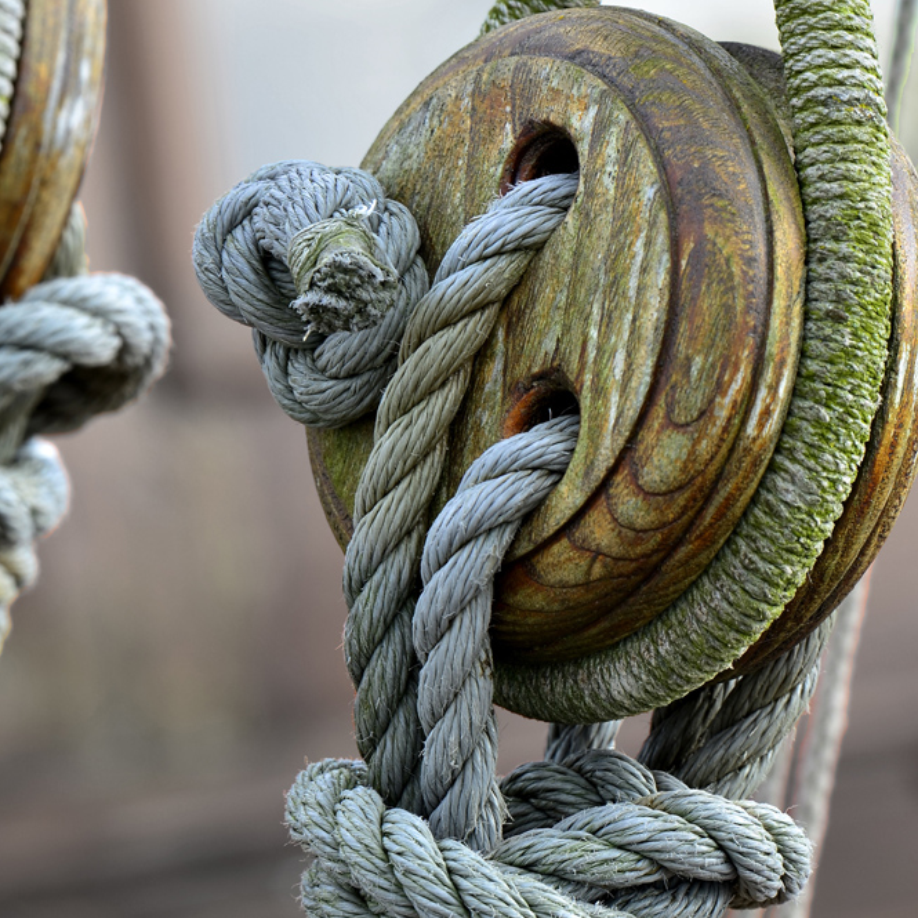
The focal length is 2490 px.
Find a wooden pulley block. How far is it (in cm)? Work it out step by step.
Pixel: (639, 318)
Opposite edges: (586, 13), (746, 657)
Apparent span = sqrt((746 - 586)^2 + (657 - 13)^2) = 664 px
True span ≈ 16.0 cm
Distance = focal length * true span / apparent span = 2490 * 16.0 / 664 = 60.0 cm
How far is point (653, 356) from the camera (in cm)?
58.6
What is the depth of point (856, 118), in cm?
59.0
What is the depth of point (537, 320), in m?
0.609
